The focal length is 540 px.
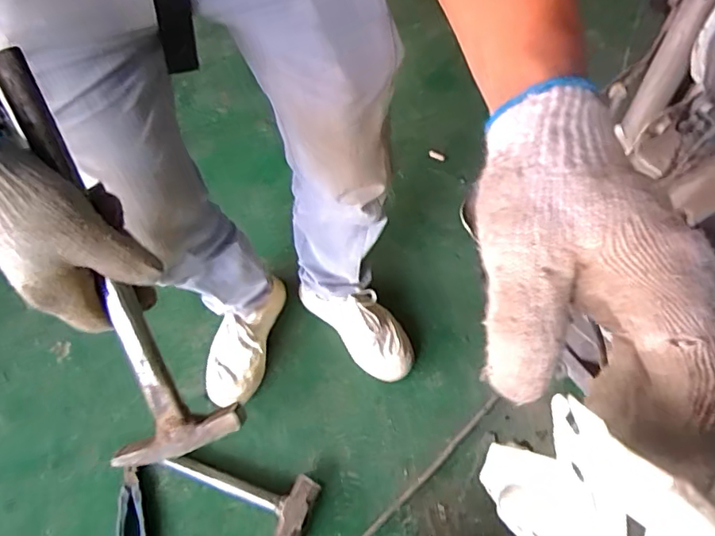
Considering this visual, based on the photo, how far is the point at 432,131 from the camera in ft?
4.260

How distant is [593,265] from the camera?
0.664 feet

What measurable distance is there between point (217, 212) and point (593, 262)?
63.5cm

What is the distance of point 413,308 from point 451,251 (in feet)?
0.513

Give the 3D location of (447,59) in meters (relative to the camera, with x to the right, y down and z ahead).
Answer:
(0.227, -0.528, 1.374)

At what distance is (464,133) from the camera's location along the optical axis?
4.274 feet

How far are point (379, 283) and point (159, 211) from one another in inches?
22.94

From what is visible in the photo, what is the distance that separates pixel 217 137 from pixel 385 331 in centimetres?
69.8

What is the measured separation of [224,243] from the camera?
757 mm

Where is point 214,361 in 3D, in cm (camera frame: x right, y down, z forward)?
(-26.2, 17.1, 97.3)

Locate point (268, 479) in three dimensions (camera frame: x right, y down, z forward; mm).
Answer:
(-150, 356, 899)

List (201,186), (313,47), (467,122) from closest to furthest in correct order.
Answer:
(313,47) < (201,186) < (467,122)

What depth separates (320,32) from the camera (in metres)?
0.523

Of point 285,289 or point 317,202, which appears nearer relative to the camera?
point 317,202

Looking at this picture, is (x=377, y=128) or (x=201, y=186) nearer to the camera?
(x=377, y=128)

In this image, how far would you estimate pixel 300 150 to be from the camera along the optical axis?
2.170 ft

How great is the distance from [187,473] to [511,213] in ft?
2.788

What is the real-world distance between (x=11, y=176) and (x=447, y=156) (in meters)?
1.075

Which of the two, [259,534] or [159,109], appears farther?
[259,534]

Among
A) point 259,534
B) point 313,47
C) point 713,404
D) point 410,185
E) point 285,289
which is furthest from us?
point 410,185

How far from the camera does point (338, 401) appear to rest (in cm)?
97.3

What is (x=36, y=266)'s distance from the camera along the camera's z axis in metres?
0.320

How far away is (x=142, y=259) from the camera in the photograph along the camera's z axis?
14.00 inches
